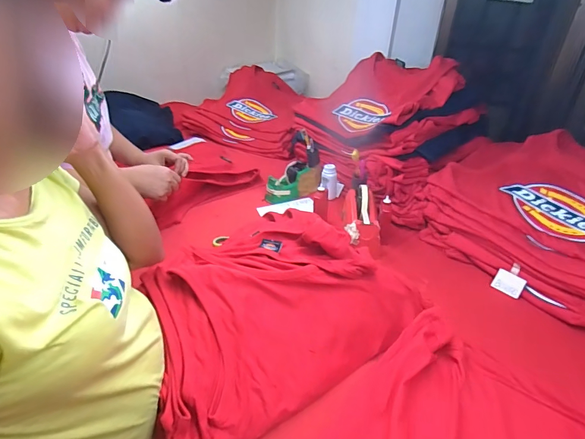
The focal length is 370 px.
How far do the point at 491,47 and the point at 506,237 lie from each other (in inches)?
39.69

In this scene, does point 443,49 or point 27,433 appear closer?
point 27,433

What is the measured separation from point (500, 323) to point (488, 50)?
1.203 metres

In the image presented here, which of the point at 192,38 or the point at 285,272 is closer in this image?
the point at 285,272

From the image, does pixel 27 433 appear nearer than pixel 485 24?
Yes

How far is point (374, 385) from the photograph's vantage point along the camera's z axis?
0.570 metres

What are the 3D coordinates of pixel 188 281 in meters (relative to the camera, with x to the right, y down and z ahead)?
(-0.172, 0.102, 0.607)

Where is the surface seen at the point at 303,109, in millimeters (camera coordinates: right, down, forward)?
(39, -392, 1303)

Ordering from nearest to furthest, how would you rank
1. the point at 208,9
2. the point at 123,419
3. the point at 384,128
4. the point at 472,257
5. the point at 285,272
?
the point at 123,419
the point at 285,272
the point at 472,257
the point at 384,128
the point at 208,9

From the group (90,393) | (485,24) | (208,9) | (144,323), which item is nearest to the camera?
(90,393)

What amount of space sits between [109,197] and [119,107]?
1.140 metres

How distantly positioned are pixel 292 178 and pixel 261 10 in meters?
1.096

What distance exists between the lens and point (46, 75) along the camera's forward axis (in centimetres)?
41.7

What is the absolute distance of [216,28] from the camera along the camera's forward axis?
1.741 meters

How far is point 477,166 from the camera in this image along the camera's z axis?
897 mm

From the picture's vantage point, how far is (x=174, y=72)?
1718mm

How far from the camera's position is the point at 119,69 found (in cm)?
155.4

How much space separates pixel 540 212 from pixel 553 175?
123 millimetres

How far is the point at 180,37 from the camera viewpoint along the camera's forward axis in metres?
1.678

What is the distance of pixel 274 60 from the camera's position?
1882 millimetres

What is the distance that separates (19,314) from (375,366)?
0.489 metres

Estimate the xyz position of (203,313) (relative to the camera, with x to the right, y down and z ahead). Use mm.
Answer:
(-140, 148, 577)

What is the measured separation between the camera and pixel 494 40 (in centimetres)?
140.8
